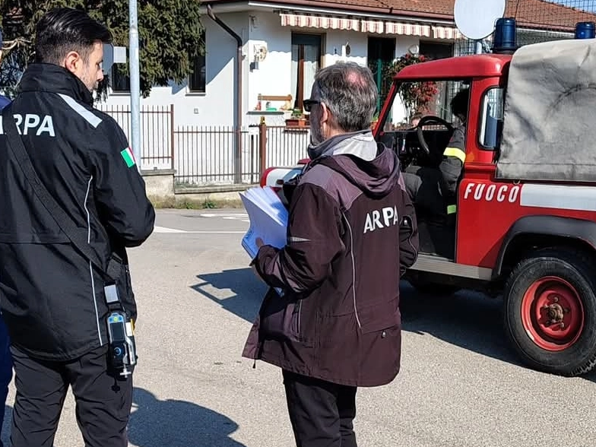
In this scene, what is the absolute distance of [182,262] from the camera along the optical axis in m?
9.34

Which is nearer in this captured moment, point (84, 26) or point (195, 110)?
point (84, 26)

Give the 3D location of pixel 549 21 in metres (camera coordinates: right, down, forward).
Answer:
(4.30, -3.46, 13.82)

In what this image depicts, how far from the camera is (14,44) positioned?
16.5 metres

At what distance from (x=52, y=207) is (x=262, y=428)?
2.24 m

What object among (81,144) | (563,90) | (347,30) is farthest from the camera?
(347,30)

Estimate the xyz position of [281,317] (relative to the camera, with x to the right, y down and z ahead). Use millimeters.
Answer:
(-60, 343, 2908)

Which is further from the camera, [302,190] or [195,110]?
[195,110]

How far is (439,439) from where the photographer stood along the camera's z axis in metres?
4.37

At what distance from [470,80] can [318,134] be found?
136 inches

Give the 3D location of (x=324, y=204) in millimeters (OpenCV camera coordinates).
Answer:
(88, -63, 2696)

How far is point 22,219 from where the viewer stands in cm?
265

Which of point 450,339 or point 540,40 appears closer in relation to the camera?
point 450,339

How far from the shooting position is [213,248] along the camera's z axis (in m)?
10.4

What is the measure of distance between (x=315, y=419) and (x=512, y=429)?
204 cm

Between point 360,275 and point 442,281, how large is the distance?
3.57 metres

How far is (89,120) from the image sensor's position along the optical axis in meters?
2.64

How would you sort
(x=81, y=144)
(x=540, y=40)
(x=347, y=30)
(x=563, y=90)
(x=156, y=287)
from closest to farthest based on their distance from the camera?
(x=81, y=144)
(x=563, y=90)
(x=156, y=287)
(x=540, y=40)
(x=347, y=30)

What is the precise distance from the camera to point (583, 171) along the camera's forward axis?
5345 millimetres

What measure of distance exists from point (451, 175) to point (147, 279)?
363cm

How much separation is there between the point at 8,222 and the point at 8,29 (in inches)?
640

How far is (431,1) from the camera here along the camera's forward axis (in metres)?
22.9

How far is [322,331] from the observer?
283 cm
